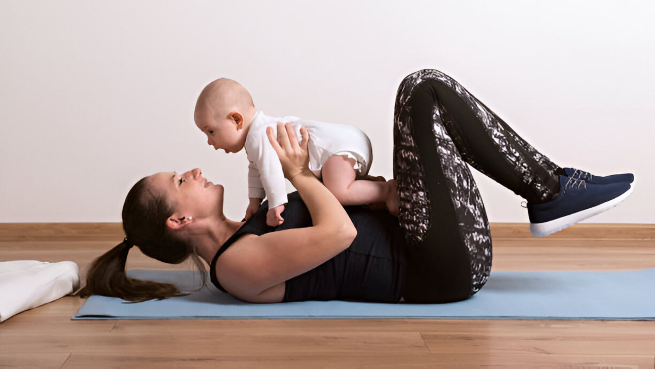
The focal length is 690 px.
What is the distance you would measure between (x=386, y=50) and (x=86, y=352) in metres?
2.64

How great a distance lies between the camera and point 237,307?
7.59ft

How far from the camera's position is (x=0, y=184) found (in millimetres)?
4098

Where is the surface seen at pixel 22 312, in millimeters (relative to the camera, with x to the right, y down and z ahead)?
(-1066, 447, 2402)

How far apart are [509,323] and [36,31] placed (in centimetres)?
322

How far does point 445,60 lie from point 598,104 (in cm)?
97

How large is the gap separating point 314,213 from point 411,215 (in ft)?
1.04

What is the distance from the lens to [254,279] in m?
2.23

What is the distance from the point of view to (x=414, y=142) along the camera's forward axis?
7.34ft

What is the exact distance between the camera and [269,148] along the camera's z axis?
2.32 metres

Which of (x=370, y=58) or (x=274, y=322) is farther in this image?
(x=370, y=58)

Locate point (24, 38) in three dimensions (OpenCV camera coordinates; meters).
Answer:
(-1.77, -0.86, 4.02)

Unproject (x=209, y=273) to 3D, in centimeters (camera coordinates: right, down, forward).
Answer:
(-51, 38, 297)

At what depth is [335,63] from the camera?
400cm

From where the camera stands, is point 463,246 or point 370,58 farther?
point 370,58

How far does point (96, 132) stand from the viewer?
4070 millimetres

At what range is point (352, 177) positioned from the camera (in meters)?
2.37

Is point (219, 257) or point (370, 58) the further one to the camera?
point (370, 58)

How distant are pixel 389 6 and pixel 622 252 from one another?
1.87m

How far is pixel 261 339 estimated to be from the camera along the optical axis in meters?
2.00

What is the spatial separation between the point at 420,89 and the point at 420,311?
0.73 m
